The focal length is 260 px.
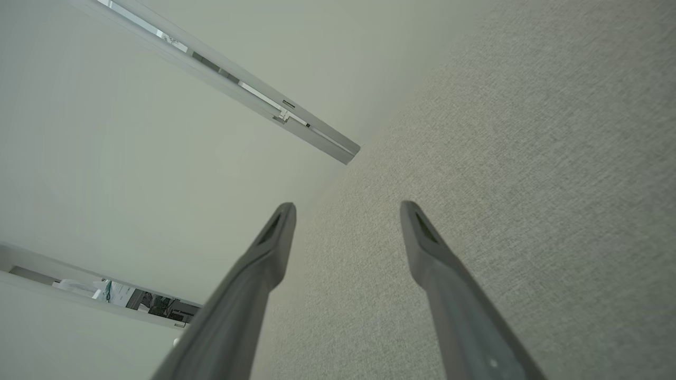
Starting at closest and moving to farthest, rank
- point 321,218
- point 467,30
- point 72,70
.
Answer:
point 467,30 → point 321,218 → point 72,70

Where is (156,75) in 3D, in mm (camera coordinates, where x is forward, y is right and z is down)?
(641, -460, -285)

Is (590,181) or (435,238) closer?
(435,238)

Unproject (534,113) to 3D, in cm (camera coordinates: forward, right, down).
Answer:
(18.8, 14.3, -5.6)

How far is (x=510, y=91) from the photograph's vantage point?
0.216 m

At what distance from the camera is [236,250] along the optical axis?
985mm

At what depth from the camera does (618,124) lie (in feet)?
0.463

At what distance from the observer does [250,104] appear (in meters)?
0.697

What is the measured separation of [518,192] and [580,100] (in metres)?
0.071

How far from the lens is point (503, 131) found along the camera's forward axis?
0.204 metres

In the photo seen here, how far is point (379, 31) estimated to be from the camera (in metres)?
0.612

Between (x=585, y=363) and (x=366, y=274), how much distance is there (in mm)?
173

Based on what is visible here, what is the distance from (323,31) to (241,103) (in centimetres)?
27.9

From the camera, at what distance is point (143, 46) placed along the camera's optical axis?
60.5cm

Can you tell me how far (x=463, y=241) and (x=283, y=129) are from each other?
0.638m

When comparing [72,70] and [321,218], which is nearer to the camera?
[321,218]

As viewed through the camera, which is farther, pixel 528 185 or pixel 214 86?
pixel 214 86

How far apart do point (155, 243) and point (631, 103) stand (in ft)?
3.917

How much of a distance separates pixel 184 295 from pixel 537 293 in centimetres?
131.2

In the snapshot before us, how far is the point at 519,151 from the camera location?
0.606 ft

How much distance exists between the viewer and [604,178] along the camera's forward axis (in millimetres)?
137

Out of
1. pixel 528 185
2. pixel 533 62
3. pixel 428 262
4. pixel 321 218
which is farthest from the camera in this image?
pixel 321 218

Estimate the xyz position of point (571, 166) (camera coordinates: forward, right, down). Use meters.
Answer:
(0.153, 0.140, -0.013)
